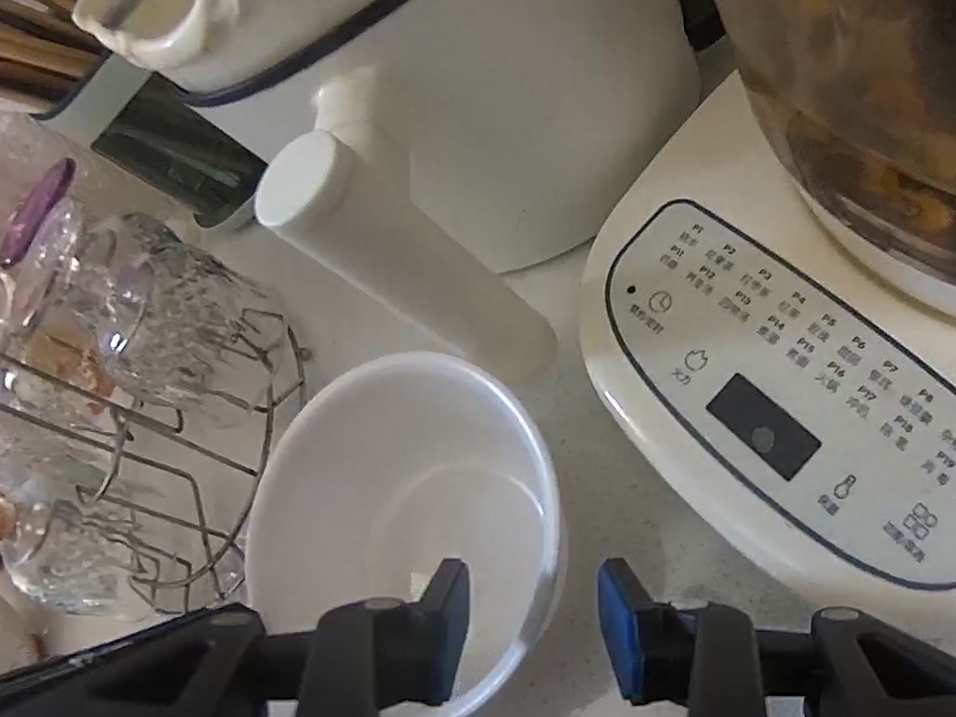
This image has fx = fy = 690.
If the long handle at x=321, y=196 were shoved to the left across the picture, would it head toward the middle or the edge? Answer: the edge
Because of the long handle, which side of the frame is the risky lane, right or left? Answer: left
